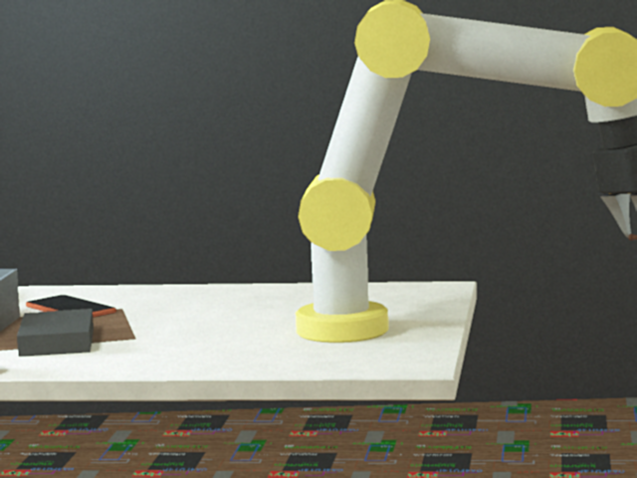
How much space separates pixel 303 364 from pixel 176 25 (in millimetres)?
2762

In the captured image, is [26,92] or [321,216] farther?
[26,92]

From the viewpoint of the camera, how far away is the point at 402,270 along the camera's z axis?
505.3cm

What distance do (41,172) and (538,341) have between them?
1.532 m

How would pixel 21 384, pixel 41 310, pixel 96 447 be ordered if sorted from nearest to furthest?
pixel 21 384, pixel 41 310, pixel 96 447

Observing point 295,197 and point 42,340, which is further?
point 295,197

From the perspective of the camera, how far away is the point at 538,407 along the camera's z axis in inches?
198.28

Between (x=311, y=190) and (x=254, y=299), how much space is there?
15.10 inches

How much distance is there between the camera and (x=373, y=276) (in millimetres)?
5059

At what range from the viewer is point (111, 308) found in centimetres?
268.0

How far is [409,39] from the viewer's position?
2.359 meters

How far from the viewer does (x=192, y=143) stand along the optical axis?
16.424ft

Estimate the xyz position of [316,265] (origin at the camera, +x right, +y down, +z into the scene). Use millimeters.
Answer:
(-4, 37, 2461)

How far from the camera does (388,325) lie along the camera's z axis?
2490mm

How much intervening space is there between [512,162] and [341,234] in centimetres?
263.2

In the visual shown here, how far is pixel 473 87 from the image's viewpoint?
4950mm

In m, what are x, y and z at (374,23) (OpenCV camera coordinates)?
(0.076, -0.293, 2.359)

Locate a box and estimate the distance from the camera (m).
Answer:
(56, 333), 2.429 m
